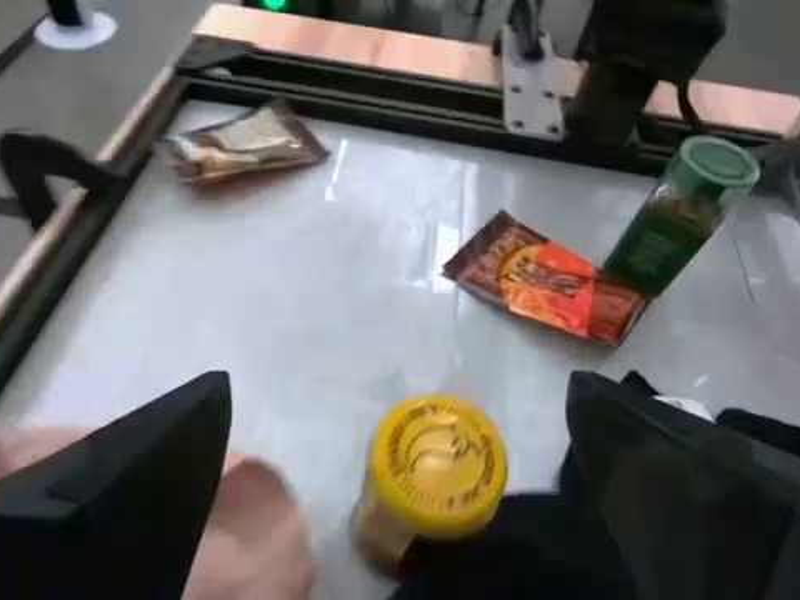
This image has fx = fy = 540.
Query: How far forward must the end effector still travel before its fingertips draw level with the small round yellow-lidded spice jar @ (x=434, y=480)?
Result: 5.5 centimeters
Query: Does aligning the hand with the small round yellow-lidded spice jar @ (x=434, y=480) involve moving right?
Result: yes
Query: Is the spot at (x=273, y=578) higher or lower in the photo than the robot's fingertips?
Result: lower
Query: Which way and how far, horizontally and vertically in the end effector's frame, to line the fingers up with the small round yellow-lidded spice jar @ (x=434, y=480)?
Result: 1.6 centimeters to the right; 6.3 centimeters down
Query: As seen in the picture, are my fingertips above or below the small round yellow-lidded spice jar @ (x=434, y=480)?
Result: above
